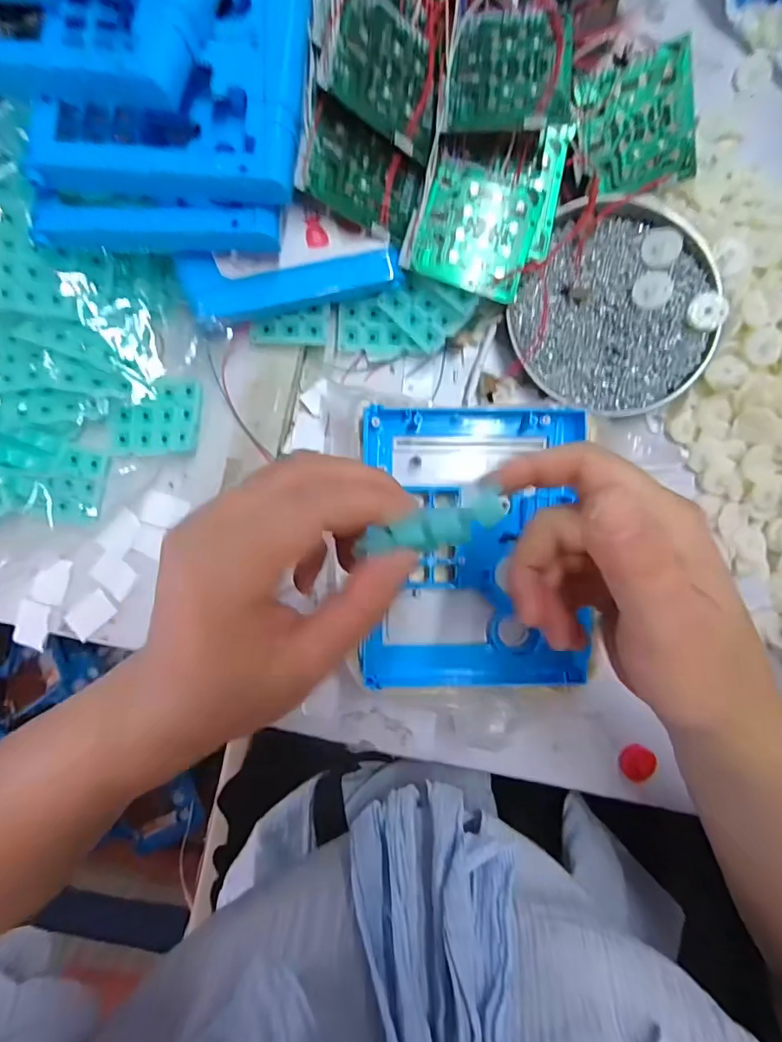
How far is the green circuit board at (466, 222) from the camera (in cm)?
29.7
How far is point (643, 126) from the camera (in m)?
0.297
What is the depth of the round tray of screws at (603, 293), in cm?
31.5
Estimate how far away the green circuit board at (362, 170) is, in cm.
28.0
